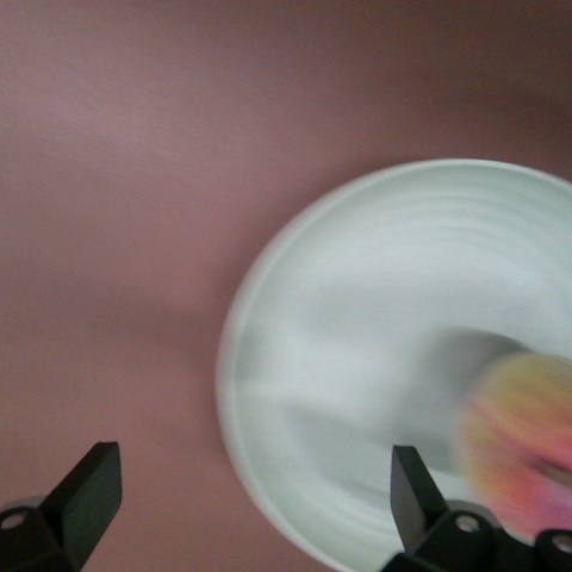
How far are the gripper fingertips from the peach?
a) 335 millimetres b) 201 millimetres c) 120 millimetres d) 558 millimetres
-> c
